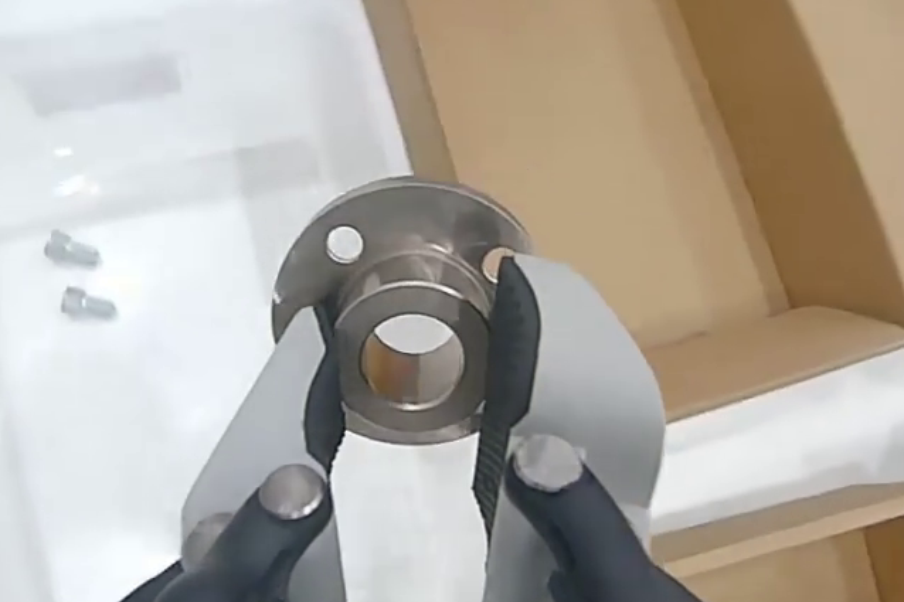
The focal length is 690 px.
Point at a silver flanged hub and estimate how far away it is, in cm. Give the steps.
Position in the image: (398, 259)
Edge pixels: (354, 431), (427, 180)
Size in pixels = sqrt((427 - 354)**2 + (431 - 180)**2) = 261 px
Real size ~ 4.9 cm
Depth = focal length * real size / size in pixels = 690 * 4.9 / 261 = 13.0 cm
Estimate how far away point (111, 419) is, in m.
0.299
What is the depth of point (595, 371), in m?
0.100
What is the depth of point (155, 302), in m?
0.314
